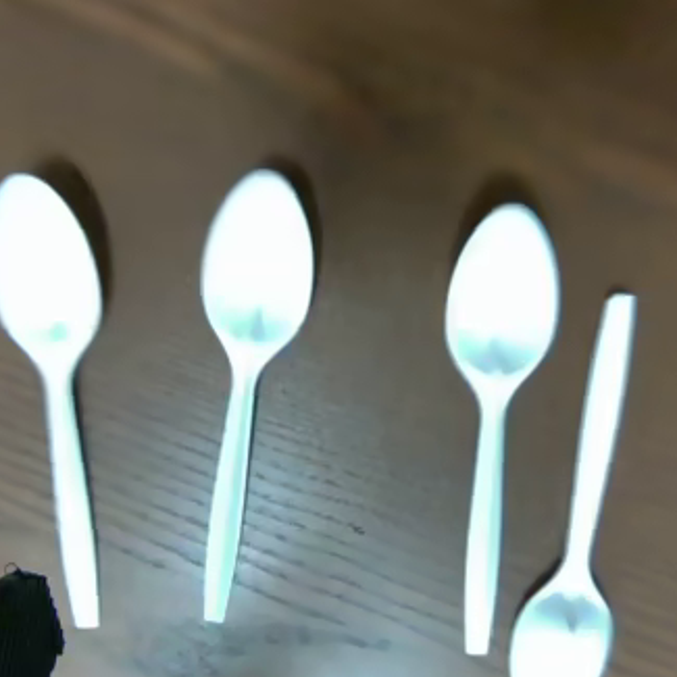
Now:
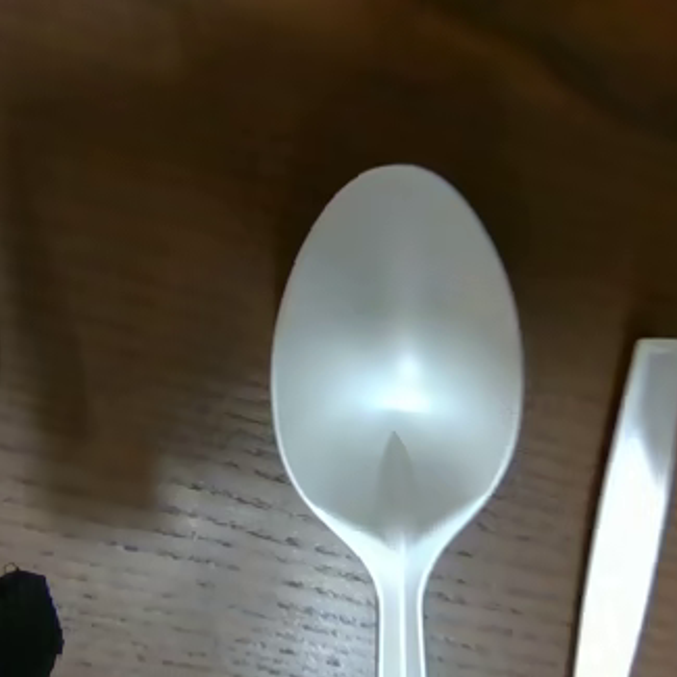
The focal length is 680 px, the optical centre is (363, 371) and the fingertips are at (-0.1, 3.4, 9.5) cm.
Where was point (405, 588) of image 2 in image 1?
[495, 406]
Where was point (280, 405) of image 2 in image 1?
[449, 315]
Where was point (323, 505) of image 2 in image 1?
[463, 360]
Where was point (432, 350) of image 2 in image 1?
[517, 297]
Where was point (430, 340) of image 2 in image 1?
[517, 291]
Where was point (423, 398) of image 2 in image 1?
[511, 320]
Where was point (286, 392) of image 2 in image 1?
[452, 311]
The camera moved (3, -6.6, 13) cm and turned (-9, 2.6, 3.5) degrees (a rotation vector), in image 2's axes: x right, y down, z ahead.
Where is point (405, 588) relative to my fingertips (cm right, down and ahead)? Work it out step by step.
In image 1: (495, 406)
Lens distortion: small
Corrected for the turn = (495, 406) rotated by (9, -2.6, -3.5) degrees = (462, 292)
Shift in y = 292 - 588 = -296 px
Pixels from centre = 292 - 371 = -79 px
Depth = (focal length * move down - pixels from centre * move ahead) / shift = (680 * (-6.6) - (-79) * 13) / (-296) = (-4488 - (-1027)) / (-296) = -3461 / (-296) = 11.7 cm
Right of the camera = (x - centre x) * depth / focal length = (405 - 363) * 11.7 / 680 = 0.7 cm
Down from the camera = (y - centre y) * depth / focal length = (588 - 371) * 11.7 / 680 = 3.7 cm
From the fingertips = (right, down, depth) - fingertips = (0.7, 3.7, 11.7) - (-0.1, 3.4, 9.5) = (0.8, 0.3, 2.2) cm
Would the fingertips close on that exact spot? no
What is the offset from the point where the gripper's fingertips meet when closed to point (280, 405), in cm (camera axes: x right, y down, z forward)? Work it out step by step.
In image 1: (449, 315)
Lens distortion: small
Corrected for the turn = (449, 315) rotated by (9, -2.6, -3.5) degrees = (413, 201)
Shift in y = 201 - 405 = -204 px
Pixels from centre = 201 - 371 = -170 px
Depth = (focal length * move down - pixels from centre * move ahead) / shift = (680 * (-6.6) - (-170) * 13) / (-204) = (-4488 - (-2210)) / (-204) = -2278 / (-204) = 11.2 cm
Right of the camera = (x - centre x) * depth / focal length = (280 - 363) * 11.2 / 680 = -1.4 cm
Down from the camera = (y - centre y) * depth / focal length = (405 - 371) * 11.2 / 680 = 0.6 cm
From the fingertips = (right, down, depth) - fingertips = (-1.4, 0.6, 11.2) - (-0.1, 3.4, 9.5) = (-1.3, -2.8, 1.7) cm
Would the fingertips close on that exact spot? no
